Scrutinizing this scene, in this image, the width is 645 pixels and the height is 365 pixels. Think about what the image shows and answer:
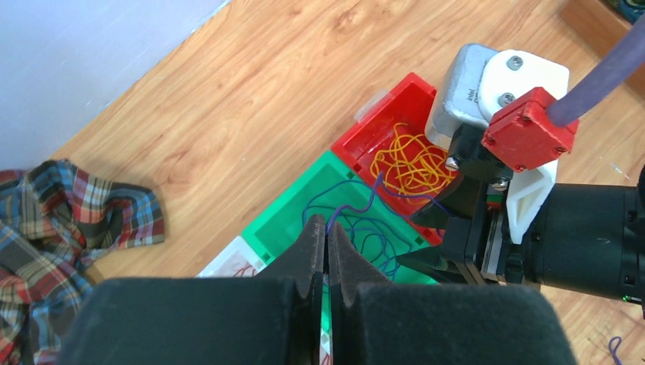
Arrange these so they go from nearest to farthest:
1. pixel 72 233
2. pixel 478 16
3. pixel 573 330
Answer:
pixel 573 330 < pixel 72 233 < pixel 478 16

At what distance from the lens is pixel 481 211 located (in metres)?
0.17

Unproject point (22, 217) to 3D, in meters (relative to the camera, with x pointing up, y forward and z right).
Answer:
(-0.038, 0.396, -0.373)

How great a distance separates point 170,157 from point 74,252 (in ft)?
0.52

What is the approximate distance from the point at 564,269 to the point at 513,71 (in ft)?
0.33

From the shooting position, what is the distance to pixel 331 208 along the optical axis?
38.6 cm

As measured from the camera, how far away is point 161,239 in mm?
387

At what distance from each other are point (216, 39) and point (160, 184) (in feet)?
0.71

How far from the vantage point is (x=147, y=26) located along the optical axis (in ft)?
1.38

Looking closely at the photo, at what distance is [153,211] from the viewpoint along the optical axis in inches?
15.78

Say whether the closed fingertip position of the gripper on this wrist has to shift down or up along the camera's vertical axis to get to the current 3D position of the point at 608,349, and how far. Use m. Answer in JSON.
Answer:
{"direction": "down", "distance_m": 0.148}

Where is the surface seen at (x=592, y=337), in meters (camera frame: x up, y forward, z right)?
(-0.156, 0.334, 0.272)

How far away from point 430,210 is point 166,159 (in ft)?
1.13

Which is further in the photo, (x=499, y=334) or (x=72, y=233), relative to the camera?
(x=72, y=233)

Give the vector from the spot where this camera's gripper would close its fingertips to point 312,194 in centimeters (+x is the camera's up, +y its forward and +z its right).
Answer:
(0.9, 20.4, -1.6)

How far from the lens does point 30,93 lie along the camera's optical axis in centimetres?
37.7

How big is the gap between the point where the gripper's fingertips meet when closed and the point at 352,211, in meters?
0.23

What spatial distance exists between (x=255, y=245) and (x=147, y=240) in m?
0.16

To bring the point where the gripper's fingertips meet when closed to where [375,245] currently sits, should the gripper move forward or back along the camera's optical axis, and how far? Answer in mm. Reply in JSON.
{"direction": "forward", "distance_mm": 223}

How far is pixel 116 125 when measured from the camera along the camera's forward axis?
1.469ft

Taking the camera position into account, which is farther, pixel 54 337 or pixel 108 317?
pixel 54 337

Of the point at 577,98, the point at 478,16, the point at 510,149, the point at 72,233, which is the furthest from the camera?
the point at 478,16

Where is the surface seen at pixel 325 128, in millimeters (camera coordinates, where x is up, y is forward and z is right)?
(72, 418, -3)

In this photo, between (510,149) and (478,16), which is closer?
(510,149)

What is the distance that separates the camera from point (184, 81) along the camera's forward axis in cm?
45.4

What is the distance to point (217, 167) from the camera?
420 mm
